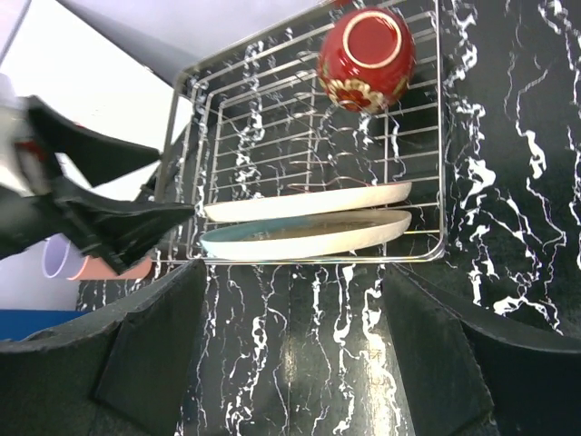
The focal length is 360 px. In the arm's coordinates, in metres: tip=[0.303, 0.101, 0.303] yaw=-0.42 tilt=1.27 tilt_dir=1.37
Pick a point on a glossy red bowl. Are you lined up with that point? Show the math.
Glossy red bowl: at (368, 52)
Going straight down, the gripper lands at: (447, 312)
Error right in the picture ≈ -0.016 m
Error up in the picture ≈ 0.256 m
Picture right, in the arm's axes = (cos(yaw), sin(yaw)) = (cos(-0.42), sin(-0.42)) = (0.913, -0.408)
Picture up, in the arm's axes = (-sin(yaw), cos(yaw)) = (0.408, 0.913)
Move = error right × picture right + error up × picture up = -0.016 × (0.913, -0.408) + 0.256 × (0.408, 0.913) = (0.090, 0.240) m
Goal = tip + move = (0.303, 0.101) + (0.090, 0.240) = (0.393, 0.341) m
Distance to move = √(0.090² + 0.240²) = 0.256 m
Lined up (within 0.02 m)? 0.256 ≥ 0.02, so no
